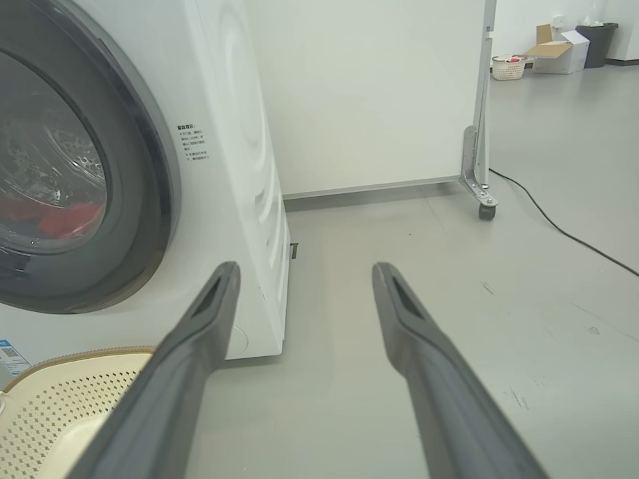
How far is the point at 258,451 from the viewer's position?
0.467m

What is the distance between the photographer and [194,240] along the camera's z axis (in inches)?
17.50

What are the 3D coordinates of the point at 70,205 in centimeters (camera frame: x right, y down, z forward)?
(-35.2, -4.9, 45.8)

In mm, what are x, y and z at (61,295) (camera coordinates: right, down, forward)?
(-372, 79, 453)

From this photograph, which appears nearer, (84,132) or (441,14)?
(84,132)

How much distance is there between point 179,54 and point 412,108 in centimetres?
72.9

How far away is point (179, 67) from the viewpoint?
1.192 ft

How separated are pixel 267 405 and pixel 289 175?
711 mm

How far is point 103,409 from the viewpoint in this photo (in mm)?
489

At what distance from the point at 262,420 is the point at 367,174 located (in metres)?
0.769

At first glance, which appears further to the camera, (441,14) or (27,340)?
(441,14)

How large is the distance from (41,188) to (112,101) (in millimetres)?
220

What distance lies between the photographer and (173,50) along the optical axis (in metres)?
0.358

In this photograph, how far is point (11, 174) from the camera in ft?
1.444

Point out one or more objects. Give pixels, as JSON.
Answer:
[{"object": "bin", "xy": [598, 48]}]

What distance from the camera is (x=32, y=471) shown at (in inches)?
15.69

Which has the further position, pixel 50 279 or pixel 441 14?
pixel 441 14

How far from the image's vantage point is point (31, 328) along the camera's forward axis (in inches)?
20.22
